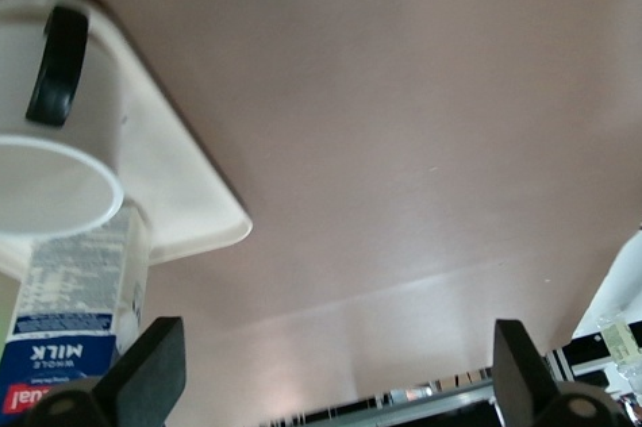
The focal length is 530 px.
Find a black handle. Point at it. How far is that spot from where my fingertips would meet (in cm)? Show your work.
Where the fingertips would meet: at (338, 346), depth ≈ 16.4 cm
Black handle: at (65, 31), depth ≈ 25.1 cm
Ahead = object depth − fingertip depth = 25.1 − 16.4 = 8.7 cm
Right of the fingertips ≈ -13.8 cm
Down from the fingertips ≈ -11.9 cm
Total distance = √(ahead² + right² + down²) = √(8.7² + (-13.8)² + (-11.9)²) = 20.2 cm
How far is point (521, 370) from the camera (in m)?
0.12
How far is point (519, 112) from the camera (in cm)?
45.3
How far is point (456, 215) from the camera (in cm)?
59.2
